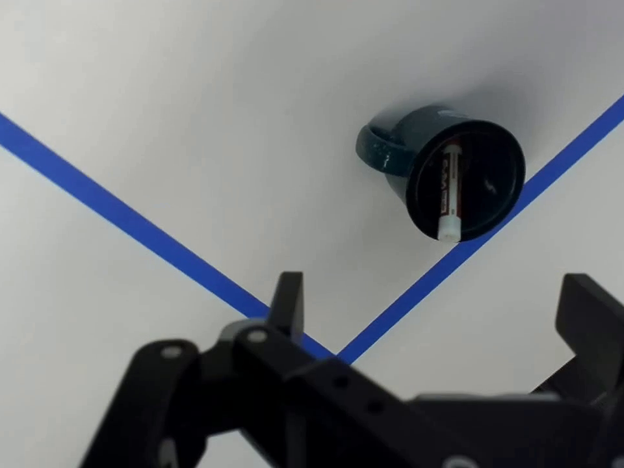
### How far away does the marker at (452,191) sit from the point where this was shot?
approximately 39.2cm

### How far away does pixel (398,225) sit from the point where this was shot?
approximately 49.3cm

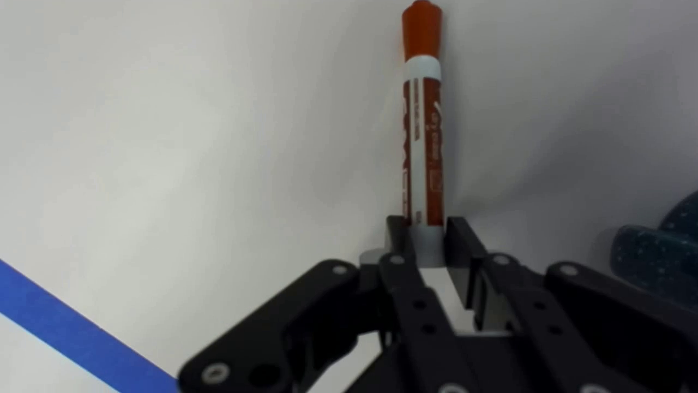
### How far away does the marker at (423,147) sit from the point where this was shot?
approximately 17.5cm

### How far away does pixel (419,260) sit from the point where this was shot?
approximately 16.8cm

